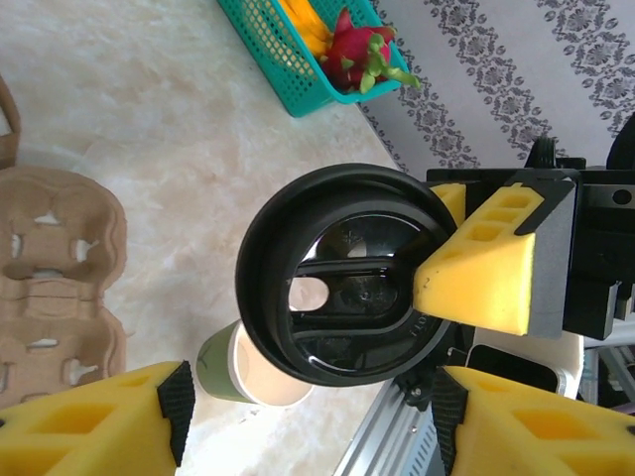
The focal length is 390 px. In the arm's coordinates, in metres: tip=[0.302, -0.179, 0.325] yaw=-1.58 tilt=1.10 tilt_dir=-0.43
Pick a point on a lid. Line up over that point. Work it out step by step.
Lid: at (347, 273)
Where the gripper would land: (69, 427)
Gap right in the picture ≈ 0.025 m
Gap up in the picture ≈ 0.040 m
Picture right, in the arm's axes = (cos(yaw), sin(yaw)) = (cos(-1.58), sin(-1.58)) = (-0.009, -1.000)
Picture up, in the arm's axes = (-sin(yaw), cos(yaw)) = (1.000, -0.009)
Move = gap right × picture right + gap up × picture up = 0.025 × (-0.009, -1.000) + 0.040 × (1.000, -0.009) = (0.040, -0.025) m
Target = tip + move = (0.302, -0.179) + (0.040, -0.025) = (0.342, -0.204) m
Distance to move = √(0.040² + (-0.025)²) = 0.047 m
Lined up to begin with (within 0.02 m)? 0.047 ≥ 0.02, so no
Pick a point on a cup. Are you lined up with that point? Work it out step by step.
Cup: at (253, 362)
Where the gripper would land: (69, 427)
Gap right in the picture ≈ 0.103 m
Gap up in the picture ≈ 0.048 m
Picture right, in the arm's axes = (cos(yaw), sin(yaw)) = (cos(-1.58), sin(-1.58)) = (-0.009, -1.000)
Picture up, in the arm's axes = (-sin(yaw), cos(yaw)) = (1.000, -0.009)
Move = gap right × picture right + gap up × picture up = 0.103 × (-0.009, -1.000) + 0.048 × (1.000, -0.009) = (0.047, -0.103) m
Target = tip + move = (0.302, -0.179) + (0.047, -0.103) = (0.349, -0.282) m
Distance to move = √(0.047² + (-0.103)²) = 0.113 m
Lined up (within 0.02 m)? 0.113 ≥ 0.02, so no
